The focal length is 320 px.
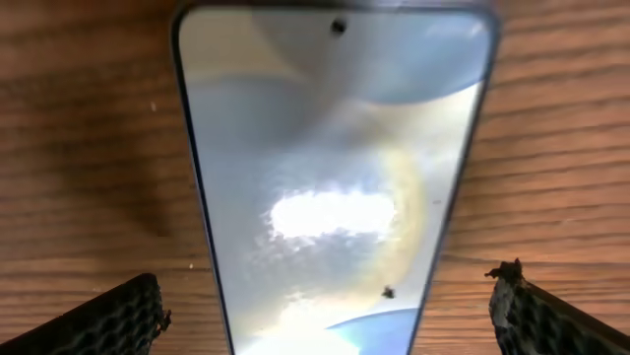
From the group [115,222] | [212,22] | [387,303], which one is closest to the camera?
[212,22]

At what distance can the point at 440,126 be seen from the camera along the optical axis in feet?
0.296

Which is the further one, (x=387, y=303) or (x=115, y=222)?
(x=387, y=303)

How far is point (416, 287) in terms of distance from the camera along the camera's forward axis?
12.2 cm

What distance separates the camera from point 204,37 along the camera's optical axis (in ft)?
0.252

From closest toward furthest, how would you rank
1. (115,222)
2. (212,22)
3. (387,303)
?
(212,22)
(115,222)
(387,303)

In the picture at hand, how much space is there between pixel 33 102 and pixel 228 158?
0.051 m

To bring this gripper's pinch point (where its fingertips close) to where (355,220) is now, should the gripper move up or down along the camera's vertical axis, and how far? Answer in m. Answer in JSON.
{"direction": "up", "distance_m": 0.020}

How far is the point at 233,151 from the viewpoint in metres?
0.091

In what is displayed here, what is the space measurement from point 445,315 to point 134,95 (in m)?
0.140

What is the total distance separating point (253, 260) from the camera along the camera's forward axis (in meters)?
0.111

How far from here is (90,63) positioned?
0.256 feet

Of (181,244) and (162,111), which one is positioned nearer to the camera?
(162,111)

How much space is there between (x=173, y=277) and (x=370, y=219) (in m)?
0.074

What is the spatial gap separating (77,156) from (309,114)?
6.7cm

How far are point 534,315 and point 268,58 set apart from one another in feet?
0.283

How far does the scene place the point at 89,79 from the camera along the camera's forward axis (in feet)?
0.262

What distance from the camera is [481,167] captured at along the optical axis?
0.099 metres

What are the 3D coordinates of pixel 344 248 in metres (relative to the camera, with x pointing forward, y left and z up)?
(0.109, -0.010, -0.024)

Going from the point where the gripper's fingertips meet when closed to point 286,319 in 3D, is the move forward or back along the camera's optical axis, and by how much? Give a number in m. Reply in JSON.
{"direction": "forward", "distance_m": 0.031}

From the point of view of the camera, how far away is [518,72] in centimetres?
8.5

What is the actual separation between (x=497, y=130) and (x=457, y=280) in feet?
0.204

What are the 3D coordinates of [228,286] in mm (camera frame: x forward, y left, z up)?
(117, 32, -40)

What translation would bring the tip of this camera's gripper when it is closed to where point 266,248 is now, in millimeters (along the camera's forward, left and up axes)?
(13, 16, 10)

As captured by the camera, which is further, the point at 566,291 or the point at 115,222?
the point at 566,291

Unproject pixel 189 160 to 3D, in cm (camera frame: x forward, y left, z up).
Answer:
(9.2, 3.6, 0.5)

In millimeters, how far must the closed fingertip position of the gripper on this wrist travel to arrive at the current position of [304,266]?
18
